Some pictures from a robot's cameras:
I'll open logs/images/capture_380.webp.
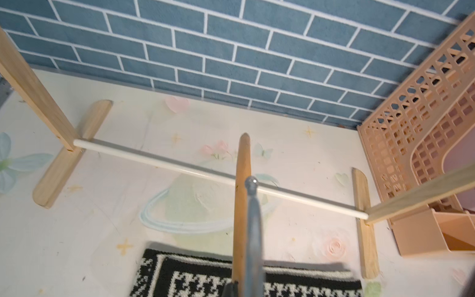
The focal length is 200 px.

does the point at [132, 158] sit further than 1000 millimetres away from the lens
No
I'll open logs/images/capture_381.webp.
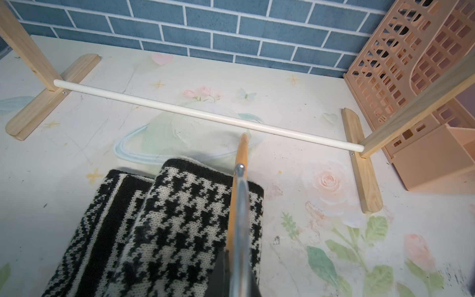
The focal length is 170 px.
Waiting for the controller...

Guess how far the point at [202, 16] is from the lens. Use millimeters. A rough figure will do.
385 millimetres
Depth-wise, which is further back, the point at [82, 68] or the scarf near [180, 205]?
The point at [82, 68]
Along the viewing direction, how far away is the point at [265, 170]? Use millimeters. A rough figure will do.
288 millimetres
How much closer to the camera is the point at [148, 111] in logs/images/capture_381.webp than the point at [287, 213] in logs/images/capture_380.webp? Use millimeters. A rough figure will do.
86 millimetres
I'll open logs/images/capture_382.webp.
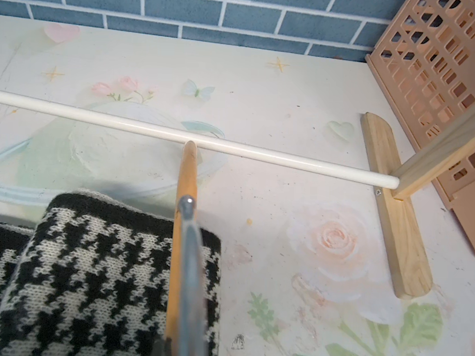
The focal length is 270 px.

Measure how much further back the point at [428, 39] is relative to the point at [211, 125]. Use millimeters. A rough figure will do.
89 millimetres
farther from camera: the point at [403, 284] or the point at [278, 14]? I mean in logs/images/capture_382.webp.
The point at [278, 14]
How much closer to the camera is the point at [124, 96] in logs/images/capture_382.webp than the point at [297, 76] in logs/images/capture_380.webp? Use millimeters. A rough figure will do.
147 millimetres
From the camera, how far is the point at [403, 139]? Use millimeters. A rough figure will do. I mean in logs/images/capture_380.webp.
450 millimetres
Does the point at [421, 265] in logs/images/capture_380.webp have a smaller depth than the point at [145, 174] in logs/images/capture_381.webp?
No
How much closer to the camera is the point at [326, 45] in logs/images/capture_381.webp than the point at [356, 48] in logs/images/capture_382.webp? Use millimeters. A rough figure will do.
94 millimetres
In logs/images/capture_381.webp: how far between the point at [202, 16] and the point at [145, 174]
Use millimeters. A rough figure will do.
361 millimetres
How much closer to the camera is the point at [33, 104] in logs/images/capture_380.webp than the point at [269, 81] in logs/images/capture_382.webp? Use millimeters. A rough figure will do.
129 millimetres
